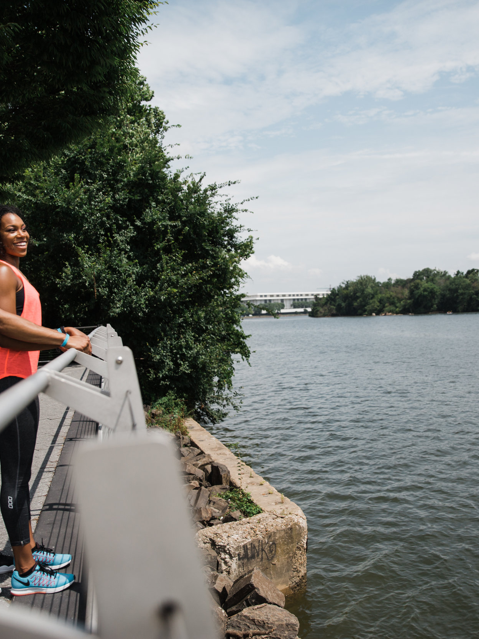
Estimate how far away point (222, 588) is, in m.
5.12
